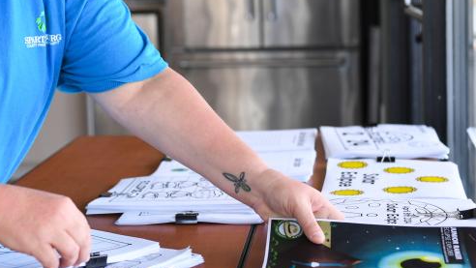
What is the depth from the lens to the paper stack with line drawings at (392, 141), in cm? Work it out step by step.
Opposite edges: (322, 145), (446, 145)
Actual size across the view ≈ 25.4 cm
Apparent size = 446 - 322 = 124 px
Focal length ≈ 890 px
Distance = focal length × actual size / apparent size = 890 × 25.4 / 124 = 182.3 cm
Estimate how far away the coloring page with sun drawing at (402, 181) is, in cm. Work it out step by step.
Opposite edges: (324, 178), (461, 179)
Actual size across the view ≈ 23.7 cm
Apparent size = √((461 - 324)² + (179 - 178)²) = 137 px
Distance = focal length × actual size / apparent size = 890 × 23.7 / 137 = 154.0 cm
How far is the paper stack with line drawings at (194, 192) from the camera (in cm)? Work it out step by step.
Opposite edges: (101, 194), (309, 182)
Actual size across the view ≈ 35.4 cm
Apparent size = √((309 - 101)² + (194 - 182)²) = 208 px
Distance = focal length × actual size / apparent size = 890 × 35.4 / 208 = 151.5 cm
